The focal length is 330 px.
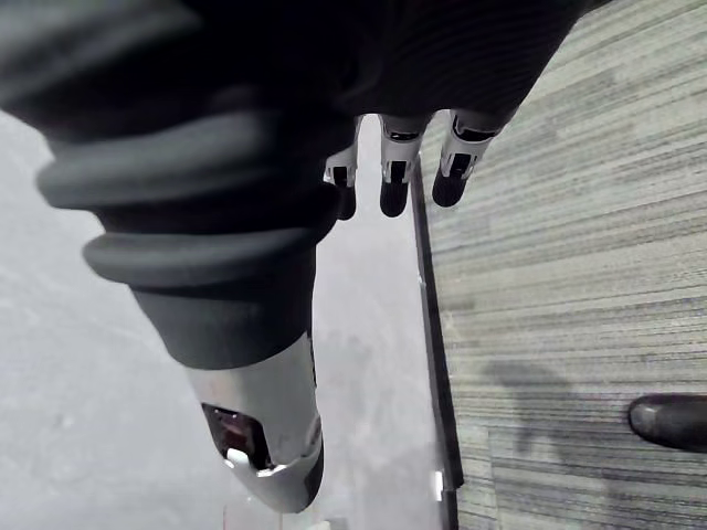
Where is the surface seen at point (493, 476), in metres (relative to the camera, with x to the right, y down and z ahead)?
(0.262, 0.351, 0.585)

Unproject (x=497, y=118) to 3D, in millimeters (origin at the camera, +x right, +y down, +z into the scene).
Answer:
(40, -41, 87)

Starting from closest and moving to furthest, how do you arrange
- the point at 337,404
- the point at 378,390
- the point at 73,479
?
1. the point at 73,479
2. the point at 337,404
3. the point at 378,390

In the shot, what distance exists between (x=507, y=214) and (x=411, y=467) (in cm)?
49.1

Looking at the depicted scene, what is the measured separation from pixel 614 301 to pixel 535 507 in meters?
0.356

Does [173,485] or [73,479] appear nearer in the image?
[73,479]

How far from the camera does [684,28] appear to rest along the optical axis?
1.754 ft

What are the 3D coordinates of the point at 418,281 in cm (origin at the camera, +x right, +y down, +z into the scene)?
(15.7, 0.9, 70.4)

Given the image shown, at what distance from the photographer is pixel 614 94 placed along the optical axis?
58.2 cm

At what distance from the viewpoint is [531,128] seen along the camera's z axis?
0.655 m

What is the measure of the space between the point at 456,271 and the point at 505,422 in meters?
0.294

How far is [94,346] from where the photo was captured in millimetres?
231

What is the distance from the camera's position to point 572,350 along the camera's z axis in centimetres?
54.8

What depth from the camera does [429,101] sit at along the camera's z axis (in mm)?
67

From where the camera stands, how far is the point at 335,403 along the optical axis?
0.416 m

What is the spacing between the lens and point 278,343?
0.209ft

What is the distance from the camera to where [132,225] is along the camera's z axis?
5.1cm

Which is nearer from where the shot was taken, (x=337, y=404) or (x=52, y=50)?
(x=52, y=50)

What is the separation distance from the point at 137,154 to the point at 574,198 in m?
0.707

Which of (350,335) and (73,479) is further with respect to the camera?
(350,335)

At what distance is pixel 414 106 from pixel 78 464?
27.9 cm

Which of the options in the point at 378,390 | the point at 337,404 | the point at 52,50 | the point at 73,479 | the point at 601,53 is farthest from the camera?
the point at 601,53

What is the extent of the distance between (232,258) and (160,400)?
0.850ft
